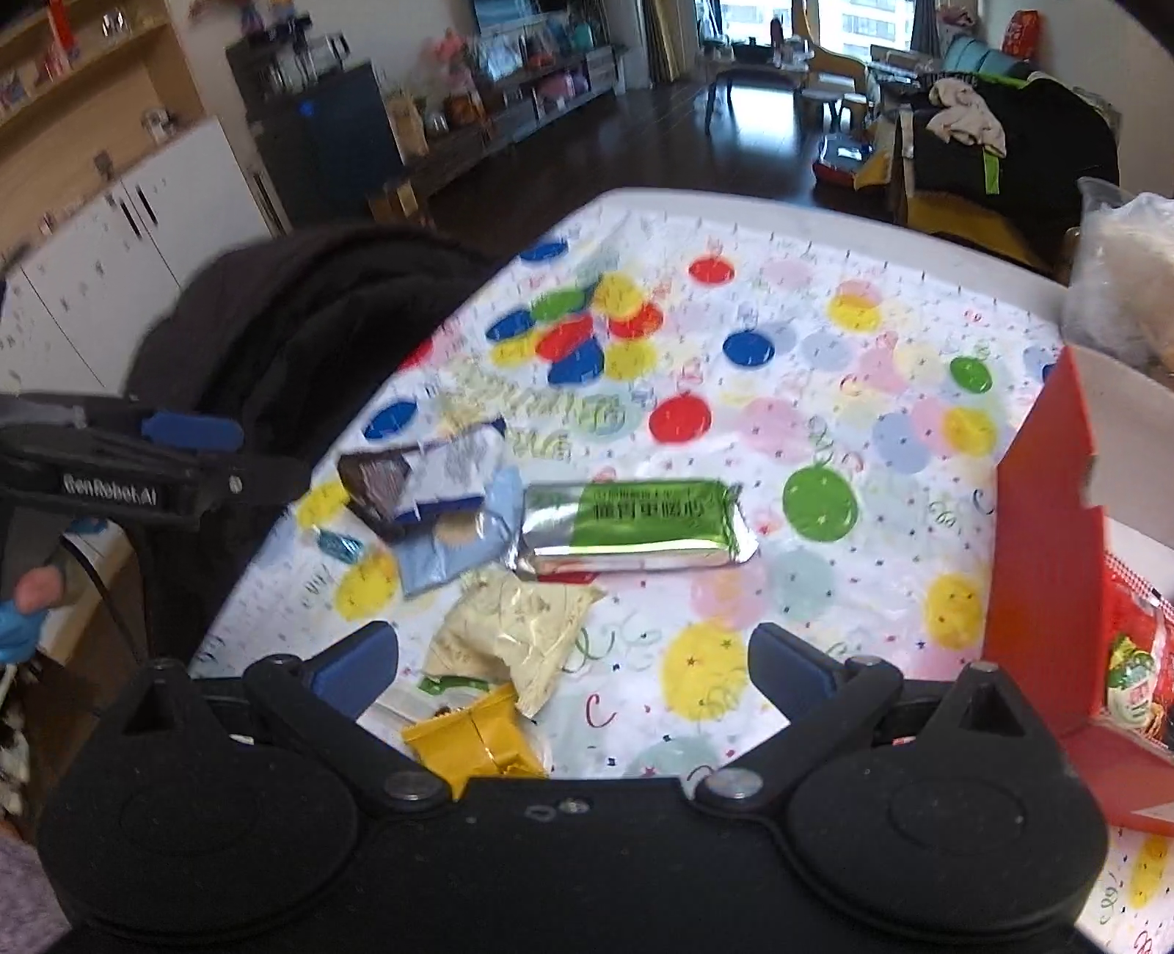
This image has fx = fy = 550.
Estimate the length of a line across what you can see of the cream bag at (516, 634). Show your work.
Physical size ≈ 5.8 cm
Endpoints: (456, 603), (567, 661)
Apparent size = √((567 - 456)² + (661 - 603)²) = 125 px
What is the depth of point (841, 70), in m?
2.705
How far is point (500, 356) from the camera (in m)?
0.410
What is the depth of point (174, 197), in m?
1.176
